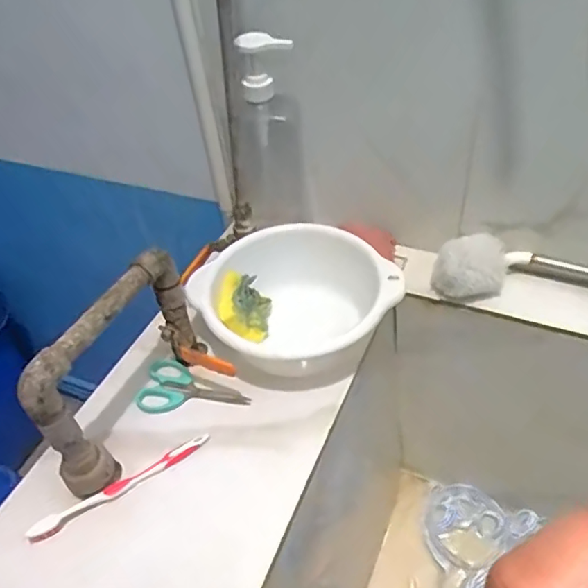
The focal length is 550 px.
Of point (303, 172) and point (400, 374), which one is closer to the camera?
point (303, 172)

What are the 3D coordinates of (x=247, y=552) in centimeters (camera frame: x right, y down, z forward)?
(-4.1, 22.9, 49.0)

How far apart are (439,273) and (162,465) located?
0.378 meters

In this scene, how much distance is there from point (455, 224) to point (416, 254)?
2.61 inches

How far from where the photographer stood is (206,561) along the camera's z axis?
49.1cm

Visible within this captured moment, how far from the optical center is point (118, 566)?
49.6cm

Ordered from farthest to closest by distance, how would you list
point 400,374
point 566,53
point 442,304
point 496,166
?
point 400,374 > point 442,304 > point 496,166 > point 566,53

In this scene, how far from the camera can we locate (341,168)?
714mm

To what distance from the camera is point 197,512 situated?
0.521 meters

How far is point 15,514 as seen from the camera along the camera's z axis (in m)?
0.518

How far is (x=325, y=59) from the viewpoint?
0.649 metres

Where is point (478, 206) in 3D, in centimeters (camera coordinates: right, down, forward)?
(22.1, -10.5, 66.1)

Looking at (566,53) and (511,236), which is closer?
(566,53)

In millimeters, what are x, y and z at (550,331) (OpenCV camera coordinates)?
(298, 43, 642)

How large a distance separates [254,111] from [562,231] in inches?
14.95

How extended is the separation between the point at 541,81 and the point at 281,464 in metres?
0.455

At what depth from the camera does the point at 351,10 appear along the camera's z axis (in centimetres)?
63.6

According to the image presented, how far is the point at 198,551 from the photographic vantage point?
1.635 feet

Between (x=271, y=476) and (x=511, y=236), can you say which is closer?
(x=271, y=476)

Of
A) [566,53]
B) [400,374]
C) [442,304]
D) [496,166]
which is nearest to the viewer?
[566,53]

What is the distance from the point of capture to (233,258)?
0.652 meters

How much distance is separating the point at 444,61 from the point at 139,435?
52.7 centimetres

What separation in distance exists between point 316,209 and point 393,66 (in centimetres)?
20.0
